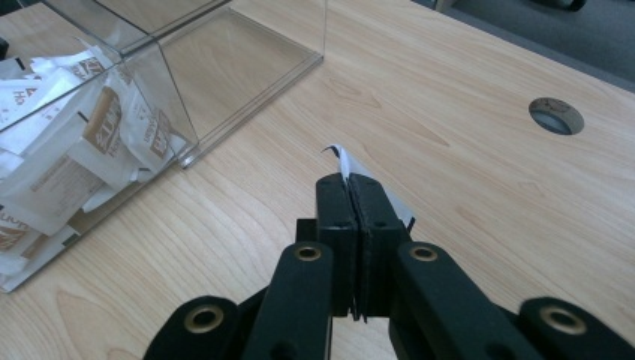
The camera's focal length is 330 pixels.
Operator: Range to point (x=372, y=212) (millimeters)?
Robot: 86 mm
Operator: How far off is point (x=322, y=209) from whoever took this picture (millimeters)?
Robot: 89 mm
Operator: Find the depth of point (x=563, y=66). Answer in millimeters.
Robot: 350 mm
